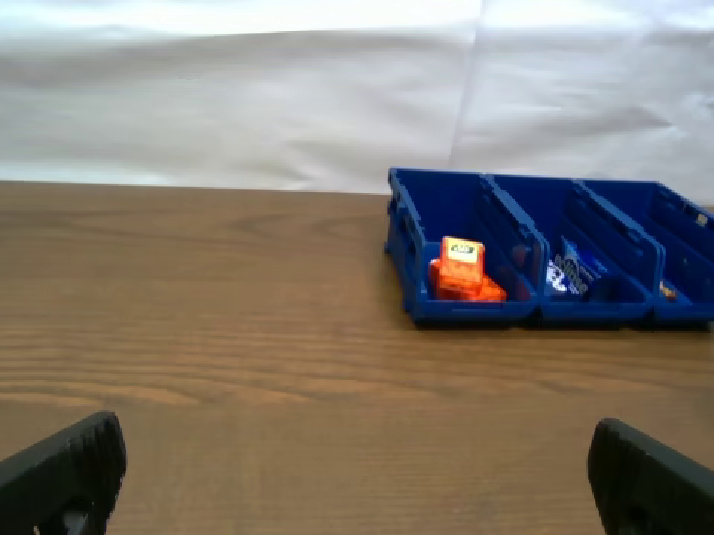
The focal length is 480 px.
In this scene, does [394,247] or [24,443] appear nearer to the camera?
[24,443]

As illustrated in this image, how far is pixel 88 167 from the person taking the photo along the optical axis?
56.7 centimetres

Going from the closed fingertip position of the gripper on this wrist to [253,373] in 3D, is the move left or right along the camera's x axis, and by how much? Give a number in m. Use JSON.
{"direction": "left", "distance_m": 0.071}

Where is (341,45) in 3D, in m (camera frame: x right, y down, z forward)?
(-0.017, -0.242, 0.523)

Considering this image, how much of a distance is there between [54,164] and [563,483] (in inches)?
23.94

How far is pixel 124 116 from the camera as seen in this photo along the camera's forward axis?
1.776 feet

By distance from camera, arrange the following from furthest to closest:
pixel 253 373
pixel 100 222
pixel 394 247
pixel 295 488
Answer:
pixel 100 222
pixel 394 247
pixel 253 373
pixel 295 488

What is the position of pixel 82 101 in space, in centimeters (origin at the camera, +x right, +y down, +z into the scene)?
(-30.7, -18.5, 52.9)

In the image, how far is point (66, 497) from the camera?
0.083 metres

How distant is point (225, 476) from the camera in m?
0.267

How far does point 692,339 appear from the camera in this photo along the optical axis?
1.379 feet

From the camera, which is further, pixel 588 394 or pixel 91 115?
pixel 91 115

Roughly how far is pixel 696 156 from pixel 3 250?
2.686 ft

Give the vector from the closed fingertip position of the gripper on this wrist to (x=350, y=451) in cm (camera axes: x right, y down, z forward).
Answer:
(-0.2, 7.5, 19.4)

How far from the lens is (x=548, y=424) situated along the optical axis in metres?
0.323

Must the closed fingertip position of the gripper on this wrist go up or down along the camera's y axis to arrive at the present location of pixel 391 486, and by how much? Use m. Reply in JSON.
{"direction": "down", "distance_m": 0.088}

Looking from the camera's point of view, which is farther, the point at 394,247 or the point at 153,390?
the point at 394,247

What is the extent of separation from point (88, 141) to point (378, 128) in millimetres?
339

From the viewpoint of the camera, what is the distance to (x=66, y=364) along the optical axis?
1.067ft

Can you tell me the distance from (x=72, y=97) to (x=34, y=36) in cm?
6.5

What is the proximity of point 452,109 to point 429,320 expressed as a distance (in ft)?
0.959

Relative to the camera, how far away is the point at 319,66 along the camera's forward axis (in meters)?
0.532

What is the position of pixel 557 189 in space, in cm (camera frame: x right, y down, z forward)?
(20.8, -8.1, 50.6)

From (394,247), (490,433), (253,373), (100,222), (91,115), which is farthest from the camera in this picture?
(91,115)

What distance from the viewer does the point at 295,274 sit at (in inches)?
17.72

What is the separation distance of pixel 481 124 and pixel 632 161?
22.2 cm

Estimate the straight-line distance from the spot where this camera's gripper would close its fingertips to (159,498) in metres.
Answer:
0.206
